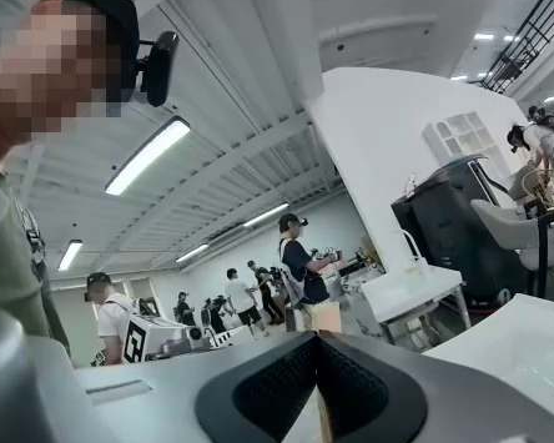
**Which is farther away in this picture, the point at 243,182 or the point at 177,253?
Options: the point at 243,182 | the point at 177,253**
the point at 177,253

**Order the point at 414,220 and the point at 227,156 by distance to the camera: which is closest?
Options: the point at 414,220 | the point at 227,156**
the point at 414,220

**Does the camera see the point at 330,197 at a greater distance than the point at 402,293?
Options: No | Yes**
Yes

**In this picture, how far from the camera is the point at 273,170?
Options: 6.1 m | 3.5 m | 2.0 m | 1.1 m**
3.5 m

